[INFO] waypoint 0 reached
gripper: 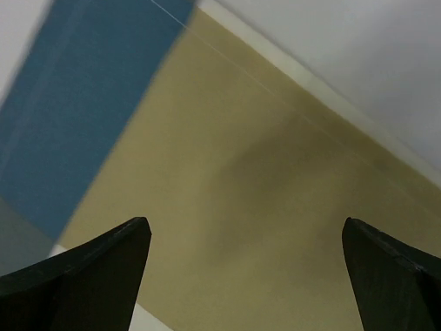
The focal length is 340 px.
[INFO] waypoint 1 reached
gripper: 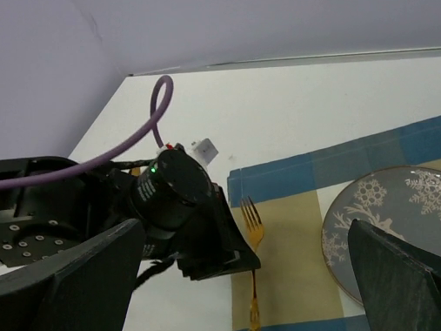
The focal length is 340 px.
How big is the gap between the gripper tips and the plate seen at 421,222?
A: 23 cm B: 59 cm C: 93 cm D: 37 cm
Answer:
D: 37 cm
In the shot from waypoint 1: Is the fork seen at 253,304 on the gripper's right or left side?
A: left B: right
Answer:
B: right
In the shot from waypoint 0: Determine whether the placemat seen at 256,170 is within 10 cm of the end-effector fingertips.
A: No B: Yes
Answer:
B: Yes
